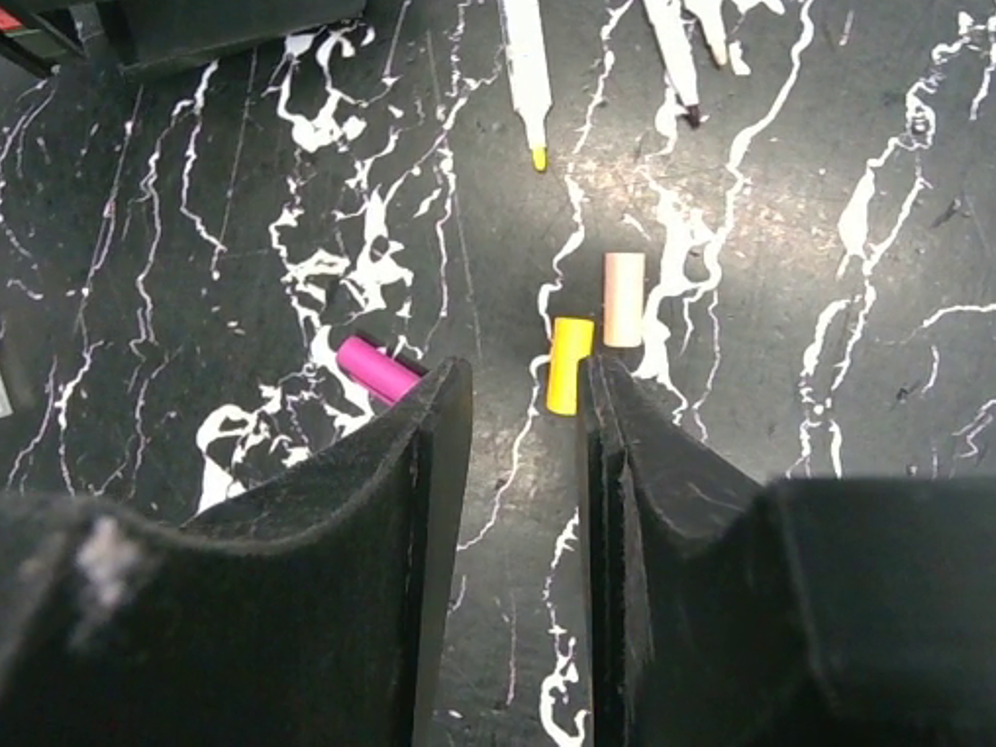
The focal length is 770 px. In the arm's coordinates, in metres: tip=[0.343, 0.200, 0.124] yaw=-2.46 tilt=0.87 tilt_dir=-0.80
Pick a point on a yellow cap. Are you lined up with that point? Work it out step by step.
Yellow cap: pixel (573, 334)
Going straight down, the gripper lands at: (565, 331)
Offset right in the image ≈ 0.002 m
Offset up in the image ≈ 0.000 m
Image right, in the arm's axes = (cos(yaw), sin(yaw)) = (cos(-2.46), sin(-2.46)) = (-0.777, -0.630)
Image up, in the arm's axes = (-sin(yaw), cos(yaw)) = (0.630, -0.777)
Move = offset right × image right + offset up × image up = 0.002 × (-0.777, -0.630) + 0.000 × (0.630, -0.777) = (-0.002, -0.001) m
New position = tip + move = (0.343, 0.200) + (-0.002, -0.001) = (0.341, 0.199) m
Length of the move = √((-0.002)² + (-0.001)²) = 0.002 m
Lined up (within 0.02 m)? 0.002 < 0.02, so yes
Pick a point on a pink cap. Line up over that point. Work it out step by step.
Pink cap: pixel (359, 359)
Going straight down, the gripper lands at: (565, 331)
Offset right in the image ≈ -0.067 m
Offset up in the image ≈ -0.008 m
Image right, in the arm's axes = (cos(yaw), sin(yaw)) = (cos(-2.46), sin(-2.46)) = (-0.777, -0.630)
Image up, in the arm's axes = (-sin(yaw), cos(yaw)) = (0.630, -0.777)
Move = offset right × image right + offset up × image up = -0.067 × (-0.777, -0.630) + (-0.008) × (0.630, -0.777) = (0.047, 0.048) m
New position = tip + move = (0.343, 0.200) + (0.047, 0.048) = (0.390, 0.248) m
Length of the move = √(0.047² + 0.048²) = 0.067 m
Lined up already (within 0.02 m)? 0.067 ≥ 0.02, so no
